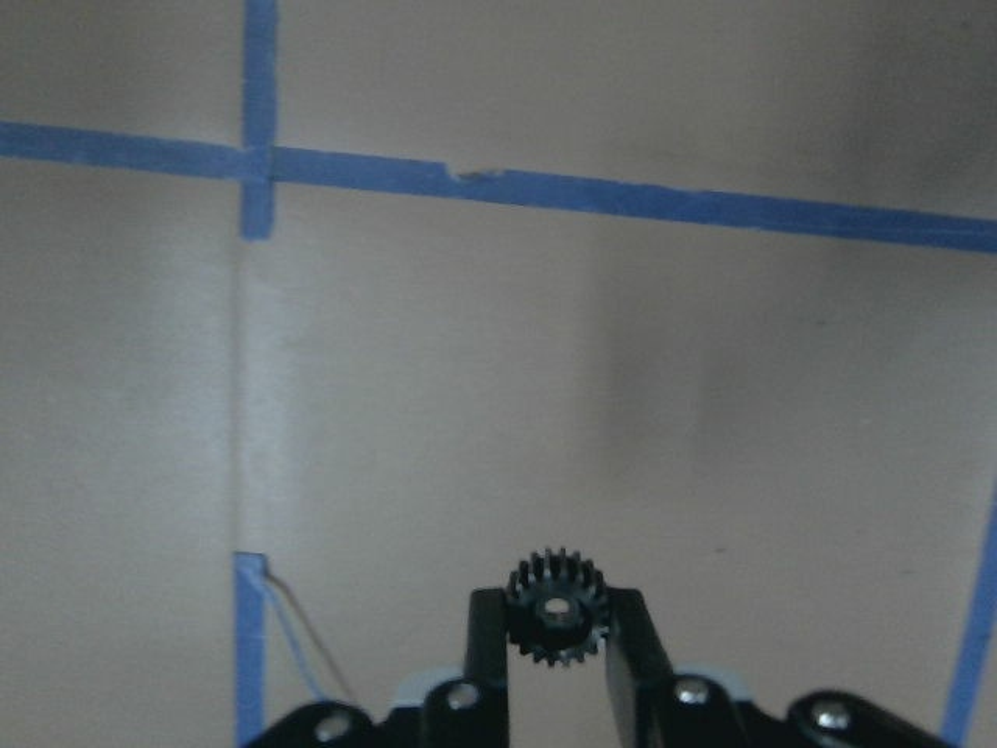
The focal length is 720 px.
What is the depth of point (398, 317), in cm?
22.2
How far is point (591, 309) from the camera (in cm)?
22.3
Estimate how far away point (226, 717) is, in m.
0.249
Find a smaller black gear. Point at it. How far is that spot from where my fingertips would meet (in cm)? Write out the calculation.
Where the fingertips would meet: pixel (554, 635), depth ≈ 16.0 cm
Smaller black gear: pixel (555, 592), depth ≈ 15.7 cm
Forward = object depth - fingertip depth = 15.7 - 16.0 = -0.3 cm
Right of the fingertips ≈ 0.0 cm
Down from the fingertips ≈ -1.0 cm
Distance = √(forward² + right² + down²) = √((-0.3)² + 0.0² + (-1.0)²) = 1.0 cm
